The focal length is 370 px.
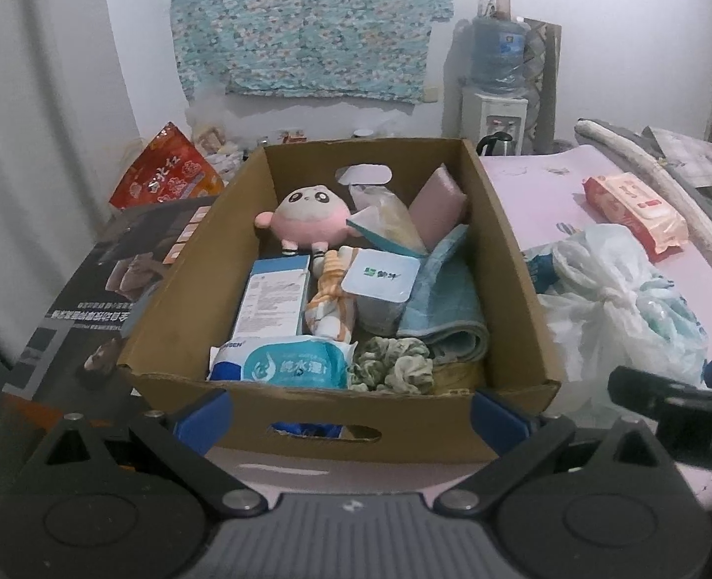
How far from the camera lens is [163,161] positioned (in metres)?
1.225

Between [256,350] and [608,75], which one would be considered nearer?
[256,350]

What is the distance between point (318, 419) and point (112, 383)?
344 millimetres

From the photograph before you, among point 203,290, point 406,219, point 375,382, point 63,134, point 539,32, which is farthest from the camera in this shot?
point 539,32

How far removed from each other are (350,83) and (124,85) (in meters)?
1.055

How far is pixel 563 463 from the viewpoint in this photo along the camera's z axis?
7.5cm

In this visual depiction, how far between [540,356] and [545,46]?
6.275ft

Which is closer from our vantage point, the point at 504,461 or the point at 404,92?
the point at 504,461

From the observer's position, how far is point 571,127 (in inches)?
67.20

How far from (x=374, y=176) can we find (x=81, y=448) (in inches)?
18.77

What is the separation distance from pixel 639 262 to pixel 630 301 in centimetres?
6.0

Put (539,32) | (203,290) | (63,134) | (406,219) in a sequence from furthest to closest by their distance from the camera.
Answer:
(539,32), (63,134), (406,219), (203,290)

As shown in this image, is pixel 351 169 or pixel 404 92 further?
pixel 404 92

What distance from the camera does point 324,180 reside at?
0.501 metres

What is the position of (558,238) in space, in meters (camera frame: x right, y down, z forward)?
(0.292, -0.075, 0.472)

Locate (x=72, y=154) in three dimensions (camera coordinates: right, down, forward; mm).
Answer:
(-1169, -573, 1112)

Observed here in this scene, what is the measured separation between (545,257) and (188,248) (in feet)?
1.063

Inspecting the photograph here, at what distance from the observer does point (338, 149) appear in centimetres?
47.1

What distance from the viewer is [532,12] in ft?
4.249

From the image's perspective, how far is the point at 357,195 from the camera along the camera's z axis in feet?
1.438

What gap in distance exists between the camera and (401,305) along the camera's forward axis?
30.6 centimetres

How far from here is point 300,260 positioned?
0.390 m

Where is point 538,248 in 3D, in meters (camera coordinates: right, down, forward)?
(0.189, -0.044, 0.347)
